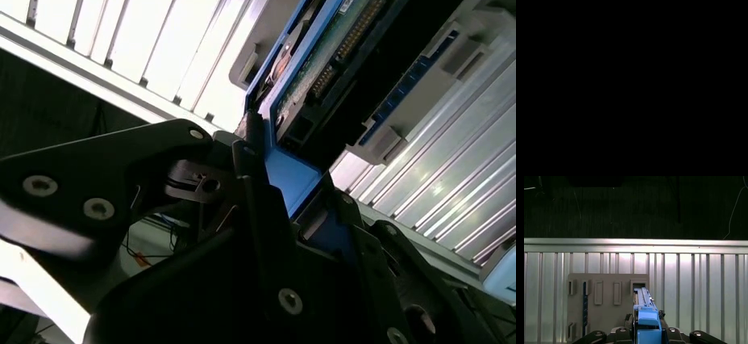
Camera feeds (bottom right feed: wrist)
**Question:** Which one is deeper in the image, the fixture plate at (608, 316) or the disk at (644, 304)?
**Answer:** fixture plate

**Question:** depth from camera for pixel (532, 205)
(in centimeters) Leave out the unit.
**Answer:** 116.8

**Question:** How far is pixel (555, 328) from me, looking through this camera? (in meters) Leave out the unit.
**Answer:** 0.353

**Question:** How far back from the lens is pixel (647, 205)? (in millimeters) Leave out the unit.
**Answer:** 1182

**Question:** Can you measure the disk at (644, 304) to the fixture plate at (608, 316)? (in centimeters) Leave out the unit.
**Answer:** 21.6

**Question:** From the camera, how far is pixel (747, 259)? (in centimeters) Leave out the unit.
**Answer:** 36.6

